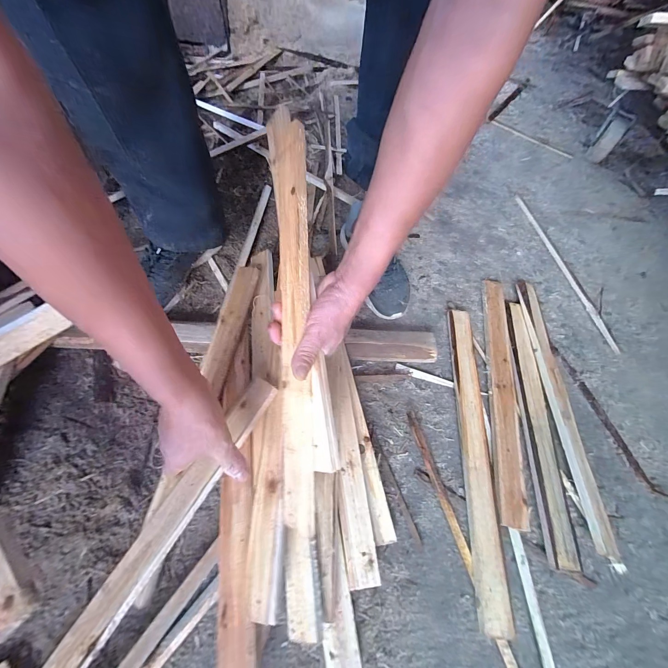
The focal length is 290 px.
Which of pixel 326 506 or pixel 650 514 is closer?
pixel 326 506

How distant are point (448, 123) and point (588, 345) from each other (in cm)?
63.5

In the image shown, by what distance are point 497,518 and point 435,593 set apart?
0.134 meters

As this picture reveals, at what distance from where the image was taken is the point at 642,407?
56.4 cm

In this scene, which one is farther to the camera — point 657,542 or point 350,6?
point 350,6

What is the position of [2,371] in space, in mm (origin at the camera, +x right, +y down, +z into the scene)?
(-488, 55, 428)

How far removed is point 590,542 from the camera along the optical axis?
428 mm

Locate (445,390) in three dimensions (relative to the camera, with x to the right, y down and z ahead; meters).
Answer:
(0.212, 0.107, 0.552)

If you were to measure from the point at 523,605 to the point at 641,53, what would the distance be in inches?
46.81

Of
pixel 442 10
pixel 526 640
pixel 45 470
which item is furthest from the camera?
pixel 45 470

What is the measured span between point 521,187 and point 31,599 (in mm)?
1221

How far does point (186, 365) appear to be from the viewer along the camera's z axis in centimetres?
28.2

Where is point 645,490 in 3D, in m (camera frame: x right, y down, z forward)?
(0.524, 0.264, 0.489)

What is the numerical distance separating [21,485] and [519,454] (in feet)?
2.485

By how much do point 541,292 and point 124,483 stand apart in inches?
35.69

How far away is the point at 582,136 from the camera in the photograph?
95.4 centimetres

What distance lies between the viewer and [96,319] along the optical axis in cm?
21.3

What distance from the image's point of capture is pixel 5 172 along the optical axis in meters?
0.159

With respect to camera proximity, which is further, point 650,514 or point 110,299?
point 650,514

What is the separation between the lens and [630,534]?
452 mm

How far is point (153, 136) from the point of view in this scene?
15.56 inches

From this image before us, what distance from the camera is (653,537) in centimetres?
45.2

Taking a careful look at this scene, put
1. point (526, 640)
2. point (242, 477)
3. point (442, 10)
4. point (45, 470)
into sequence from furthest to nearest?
1. point (45, 470)
2. point (526, 640)
3. point (242, 477)
4. point (442, 10)
